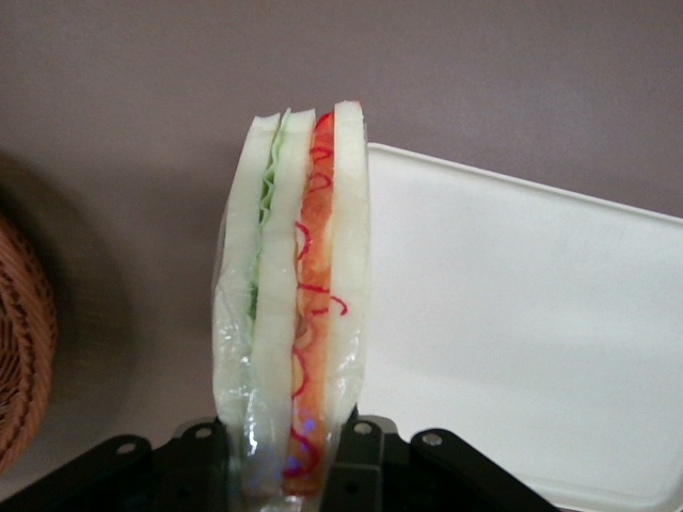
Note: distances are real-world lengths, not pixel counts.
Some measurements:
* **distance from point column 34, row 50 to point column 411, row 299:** 31.6 cm
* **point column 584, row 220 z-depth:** 31.0 cm
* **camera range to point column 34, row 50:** 27.9 cm
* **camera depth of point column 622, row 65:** 28.4 cm
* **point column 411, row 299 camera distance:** 32.3 cm
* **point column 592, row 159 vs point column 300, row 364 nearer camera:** point column 300, row 364
